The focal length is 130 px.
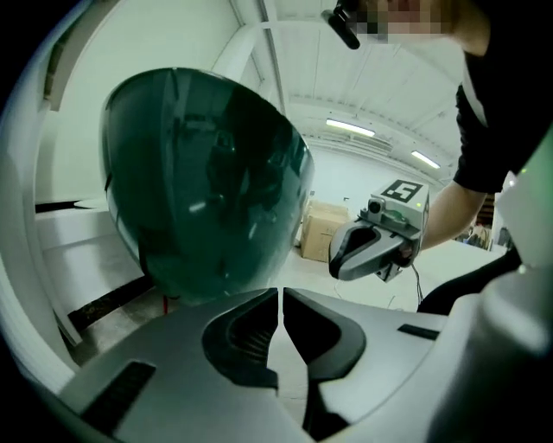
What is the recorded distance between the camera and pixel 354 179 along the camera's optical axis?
144.30 inches

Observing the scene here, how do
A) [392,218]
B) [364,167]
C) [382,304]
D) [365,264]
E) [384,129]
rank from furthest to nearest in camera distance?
[364,167] > [384,129] > [382,304] > [392,218] > [365,264]

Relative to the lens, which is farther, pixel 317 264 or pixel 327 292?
pixel 317 264

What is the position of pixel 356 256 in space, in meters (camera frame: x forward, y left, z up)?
(0.141, -0.095, -0.040)

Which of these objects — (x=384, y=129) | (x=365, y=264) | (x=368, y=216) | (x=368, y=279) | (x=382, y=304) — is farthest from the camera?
(x=384, y=129)

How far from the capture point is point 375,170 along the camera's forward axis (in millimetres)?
3502

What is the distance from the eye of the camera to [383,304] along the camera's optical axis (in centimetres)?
68.5

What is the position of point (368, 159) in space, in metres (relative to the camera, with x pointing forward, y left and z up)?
(3.478, -2.937, 2.076)

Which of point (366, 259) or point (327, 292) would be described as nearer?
point (366, 259)

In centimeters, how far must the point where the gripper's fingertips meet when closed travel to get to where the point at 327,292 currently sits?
92.1

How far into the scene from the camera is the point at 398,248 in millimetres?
128

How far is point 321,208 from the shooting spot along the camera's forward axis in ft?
5.610

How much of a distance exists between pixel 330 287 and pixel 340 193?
3596mm

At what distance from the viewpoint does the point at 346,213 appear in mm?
1660

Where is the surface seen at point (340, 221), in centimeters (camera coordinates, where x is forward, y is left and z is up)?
(132.2, -67.8, 1.9)

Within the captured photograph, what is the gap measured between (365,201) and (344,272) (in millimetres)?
4586

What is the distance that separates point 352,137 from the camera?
2962 mm

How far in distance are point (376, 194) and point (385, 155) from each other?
474.1cm

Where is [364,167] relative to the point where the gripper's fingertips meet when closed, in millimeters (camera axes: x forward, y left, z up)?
(3437, -2760, 1858)

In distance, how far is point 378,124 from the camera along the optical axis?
201.1 cm

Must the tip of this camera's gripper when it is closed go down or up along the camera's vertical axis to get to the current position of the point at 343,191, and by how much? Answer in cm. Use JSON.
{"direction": "up", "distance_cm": 106.0}

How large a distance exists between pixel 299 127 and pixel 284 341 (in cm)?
452.1

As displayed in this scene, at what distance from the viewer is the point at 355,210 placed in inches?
150.02

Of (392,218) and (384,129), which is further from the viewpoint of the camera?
(384,129)

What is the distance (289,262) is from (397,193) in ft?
3.876

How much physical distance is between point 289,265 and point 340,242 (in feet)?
3.578
